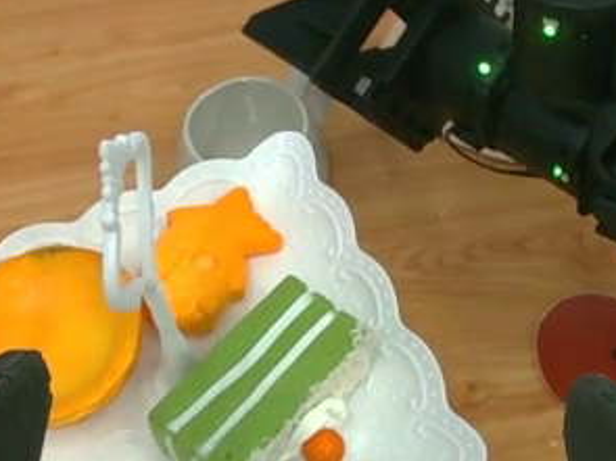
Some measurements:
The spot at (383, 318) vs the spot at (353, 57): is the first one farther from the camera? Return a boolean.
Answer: false
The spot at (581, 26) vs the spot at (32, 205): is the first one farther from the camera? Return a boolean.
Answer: false
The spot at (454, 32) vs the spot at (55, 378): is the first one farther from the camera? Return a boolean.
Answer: true
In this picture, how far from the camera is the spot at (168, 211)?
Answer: 12.2 inches
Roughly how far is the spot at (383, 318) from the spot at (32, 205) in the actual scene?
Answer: 16.4 inches
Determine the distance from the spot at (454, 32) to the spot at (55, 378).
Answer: 11.2 inches
